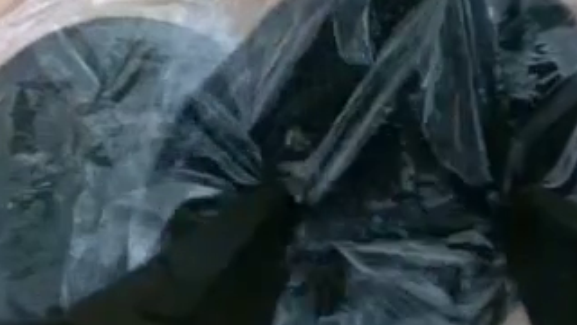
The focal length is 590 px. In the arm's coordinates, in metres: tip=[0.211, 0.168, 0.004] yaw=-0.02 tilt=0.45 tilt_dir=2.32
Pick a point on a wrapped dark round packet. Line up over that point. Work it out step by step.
Wrapped dark round packet: pixel (386, 167)
Where the gripper would land: (394, 201)
Error right in the image ~ -0.002 m
Error up in the image ~ 0.007 m
Image right, in the arm's axes = (cos(yaw), sin(yaw)) = (cos(-0.02), sin(-0.02)) = (1.000, -0.020)
Image up, in the arm's axes = (-sin(yaw), cos(yaw)) = (0.020, 1.000)
Move = error right * image right + error up * image up = -0.002 * (1.000, -0.020) + 0.007 * (0.020, 1.000) = (-0.002, 0.007) m
Goal = tip + move = (0.211, 0.168) + (-0.002, 0.007) = (0.209, 0.175) m
Length of the move = sqrt((-0.002)**2 + 0.007**2) = 0.007 m
Lined up before moving (within 0.02 m)? 0.007 < 0.02, so yes
